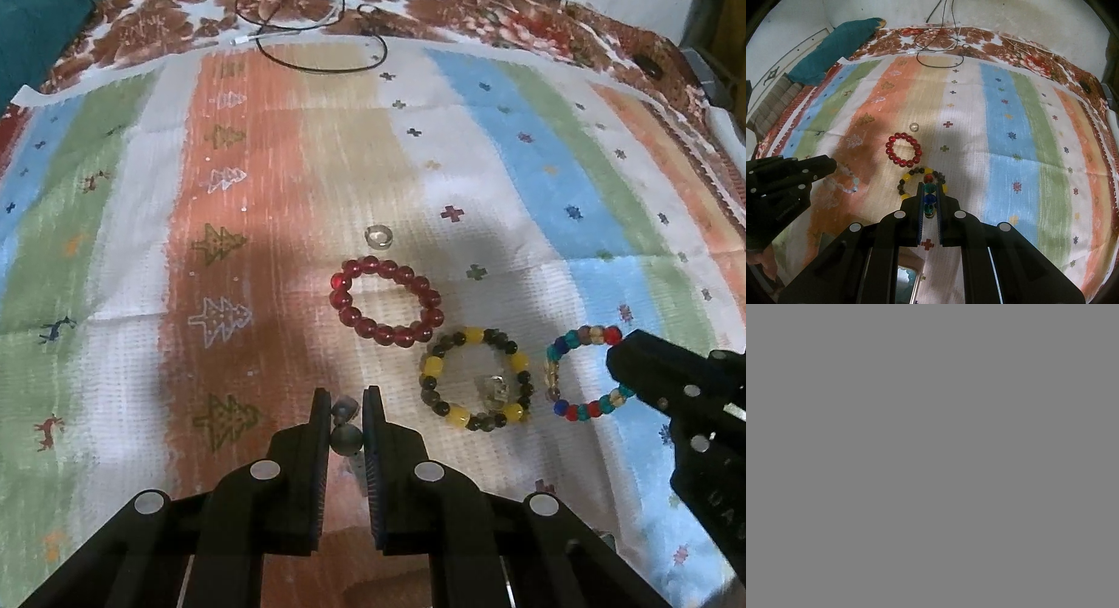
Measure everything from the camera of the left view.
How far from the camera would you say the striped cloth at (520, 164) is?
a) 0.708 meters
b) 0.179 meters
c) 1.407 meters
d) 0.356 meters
d) 0.356 meters
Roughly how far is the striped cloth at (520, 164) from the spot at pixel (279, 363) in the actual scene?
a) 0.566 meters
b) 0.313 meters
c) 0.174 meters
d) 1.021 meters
b) 0.313 meters
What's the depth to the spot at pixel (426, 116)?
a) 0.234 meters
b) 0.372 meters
b) 0.372 meters
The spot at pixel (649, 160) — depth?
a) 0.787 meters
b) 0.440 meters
b) 0.440 meters
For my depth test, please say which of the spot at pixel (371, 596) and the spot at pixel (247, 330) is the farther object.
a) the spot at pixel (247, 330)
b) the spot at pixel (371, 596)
a) the spot at pixel (247, 330)
